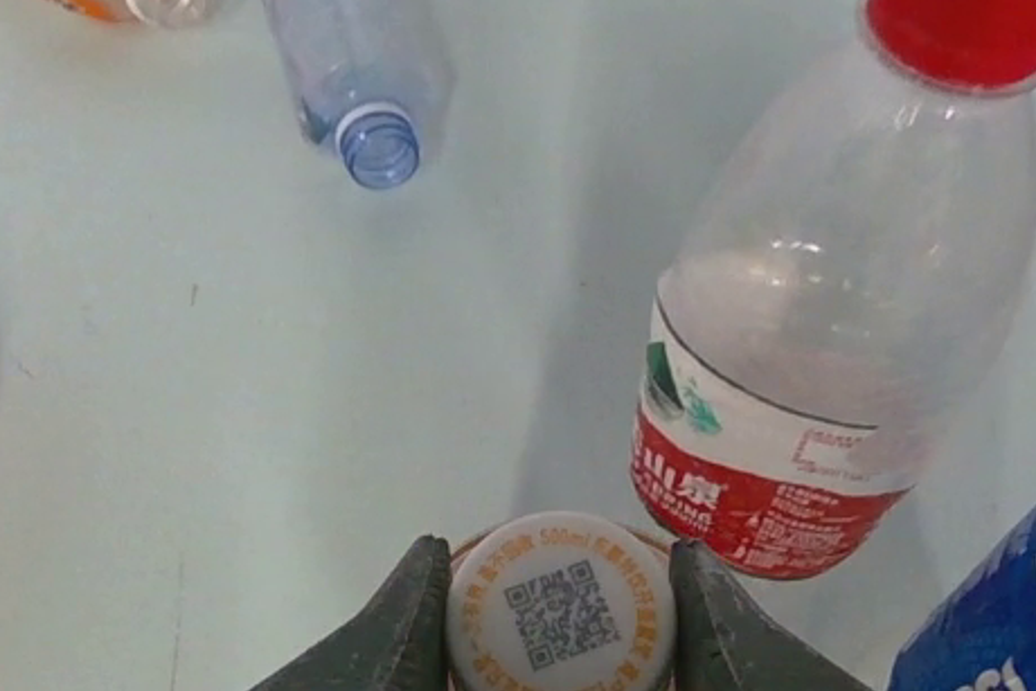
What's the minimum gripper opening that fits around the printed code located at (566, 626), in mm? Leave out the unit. 11
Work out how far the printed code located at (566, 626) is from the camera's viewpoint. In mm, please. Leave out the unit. 119
